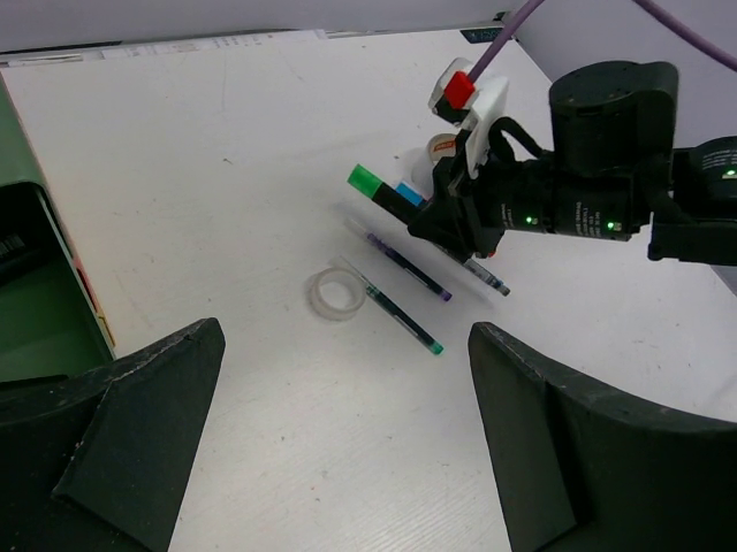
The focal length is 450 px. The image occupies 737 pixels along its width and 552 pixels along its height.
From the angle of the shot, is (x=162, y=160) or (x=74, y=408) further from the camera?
(x=162, y=160)

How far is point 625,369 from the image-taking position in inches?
20.48

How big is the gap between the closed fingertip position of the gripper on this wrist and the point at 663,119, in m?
0.24

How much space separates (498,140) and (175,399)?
0.32 meters

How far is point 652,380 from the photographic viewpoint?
525 millimetres

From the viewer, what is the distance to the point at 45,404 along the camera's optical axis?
0.08 meters

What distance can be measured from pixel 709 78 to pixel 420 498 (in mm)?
700

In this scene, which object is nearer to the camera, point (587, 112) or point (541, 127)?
point (587, 112)

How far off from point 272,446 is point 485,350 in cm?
28.4

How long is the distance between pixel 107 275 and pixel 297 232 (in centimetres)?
17.9

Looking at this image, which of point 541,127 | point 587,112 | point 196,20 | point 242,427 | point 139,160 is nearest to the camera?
point 587,112

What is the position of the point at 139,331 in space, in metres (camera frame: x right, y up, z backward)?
(-0.184, -0.043, -0.375)

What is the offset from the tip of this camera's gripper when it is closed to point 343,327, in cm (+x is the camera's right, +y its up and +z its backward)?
(-1.0, -2.8, -28.6)

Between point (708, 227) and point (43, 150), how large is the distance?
1.773 feet

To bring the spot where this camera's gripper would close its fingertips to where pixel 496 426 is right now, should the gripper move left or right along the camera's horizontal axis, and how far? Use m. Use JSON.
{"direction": "right", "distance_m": 0.042}

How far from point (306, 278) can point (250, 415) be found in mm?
141

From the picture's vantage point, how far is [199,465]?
0.34 m

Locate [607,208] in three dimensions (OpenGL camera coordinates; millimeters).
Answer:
(171, 50, -310)

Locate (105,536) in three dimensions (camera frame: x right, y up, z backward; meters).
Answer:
(-0.048, -0.049, -0.085)

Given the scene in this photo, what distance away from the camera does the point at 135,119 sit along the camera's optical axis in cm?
47.1

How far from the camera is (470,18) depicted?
2.617 feet

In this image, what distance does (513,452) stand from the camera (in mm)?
108

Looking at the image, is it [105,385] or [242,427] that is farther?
[242,427]

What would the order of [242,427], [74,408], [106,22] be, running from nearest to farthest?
[74,408] → [242,427] → [106,22]

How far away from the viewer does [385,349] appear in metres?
0.44

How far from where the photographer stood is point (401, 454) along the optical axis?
1.300ft

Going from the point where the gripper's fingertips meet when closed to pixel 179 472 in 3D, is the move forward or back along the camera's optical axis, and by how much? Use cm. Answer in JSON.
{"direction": "back", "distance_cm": 3.2}
